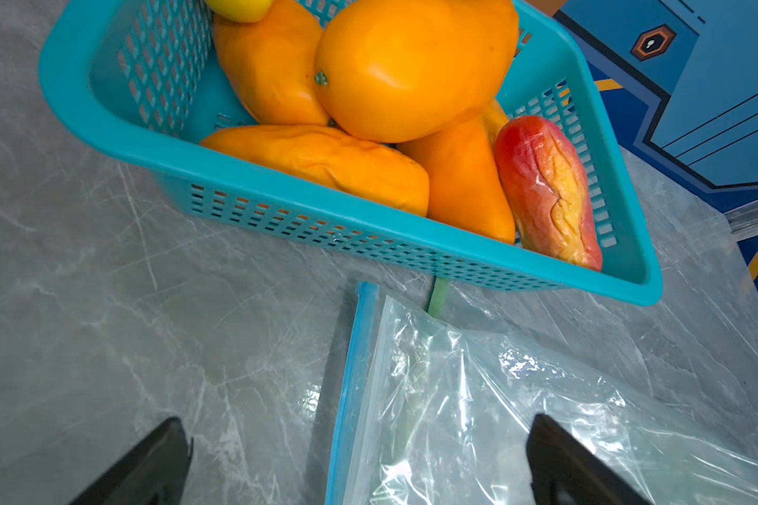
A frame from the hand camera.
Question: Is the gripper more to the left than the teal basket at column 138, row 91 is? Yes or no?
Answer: no

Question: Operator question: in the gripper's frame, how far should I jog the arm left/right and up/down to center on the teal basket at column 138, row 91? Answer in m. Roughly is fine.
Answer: left 0.10 meters, up 0.07 meters

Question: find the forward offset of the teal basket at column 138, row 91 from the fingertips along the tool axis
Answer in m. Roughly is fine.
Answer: 0.11 meters

